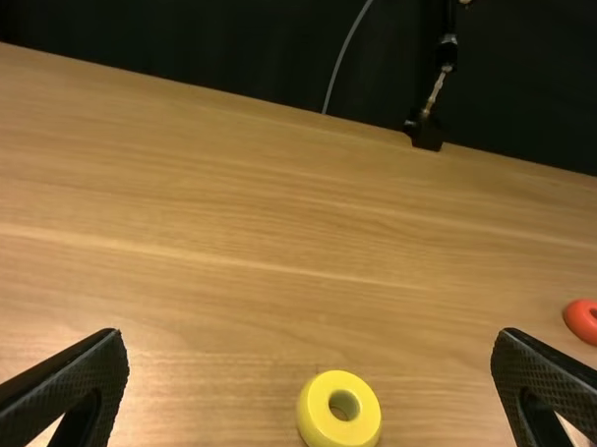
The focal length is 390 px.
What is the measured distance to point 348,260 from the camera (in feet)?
1.117

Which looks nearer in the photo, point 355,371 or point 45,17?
point 355,371

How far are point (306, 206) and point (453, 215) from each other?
18.5 centimetres

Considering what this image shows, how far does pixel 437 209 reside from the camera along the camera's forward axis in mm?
451

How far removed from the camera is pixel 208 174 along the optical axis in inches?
15.47

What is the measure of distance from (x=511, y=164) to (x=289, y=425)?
0.597 metres

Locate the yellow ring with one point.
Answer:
(338,416)

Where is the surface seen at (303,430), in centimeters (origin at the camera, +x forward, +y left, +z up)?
(20.3, -0.3, -11.0)

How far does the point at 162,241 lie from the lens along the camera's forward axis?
304 mm

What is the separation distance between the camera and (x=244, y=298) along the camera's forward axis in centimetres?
27.9

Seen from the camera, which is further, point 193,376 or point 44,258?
point 44,258

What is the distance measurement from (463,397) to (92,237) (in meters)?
0.288

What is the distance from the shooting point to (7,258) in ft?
0.839

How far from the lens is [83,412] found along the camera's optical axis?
67 millimetres

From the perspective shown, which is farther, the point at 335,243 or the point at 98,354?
the point at 335,243

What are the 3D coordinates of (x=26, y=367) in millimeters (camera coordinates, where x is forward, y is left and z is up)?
(205, 145, -77)

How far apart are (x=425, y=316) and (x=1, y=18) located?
662mm

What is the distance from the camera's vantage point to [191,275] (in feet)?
0.931
